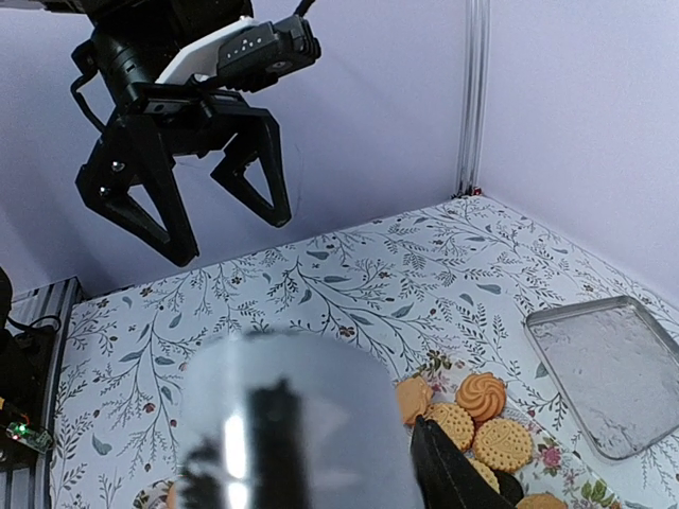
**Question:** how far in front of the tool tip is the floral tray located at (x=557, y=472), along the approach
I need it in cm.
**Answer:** Around 5.1 cm forward.

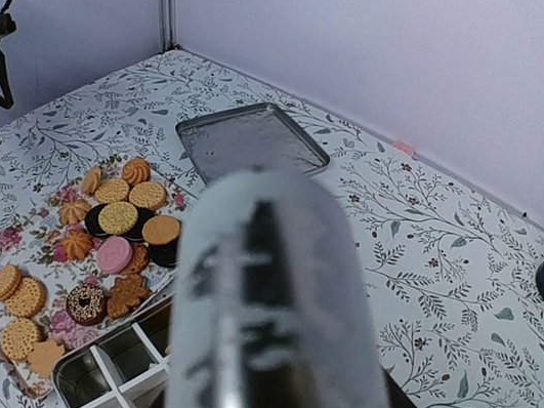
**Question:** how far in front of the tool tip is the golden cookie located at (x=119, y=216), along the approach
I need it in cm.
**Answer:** Around 25.9 cm forward.

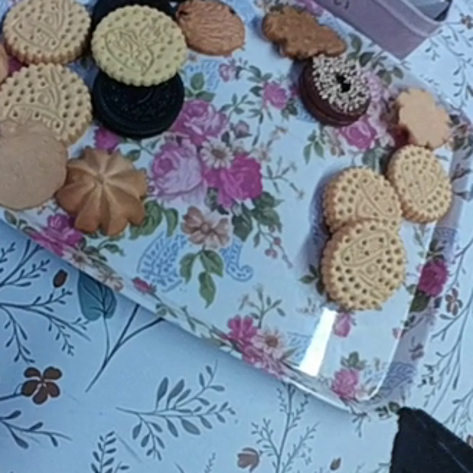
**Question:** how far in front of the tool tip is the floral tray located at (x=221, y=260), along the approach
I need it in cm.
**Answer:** Around 13.8 cm forward.

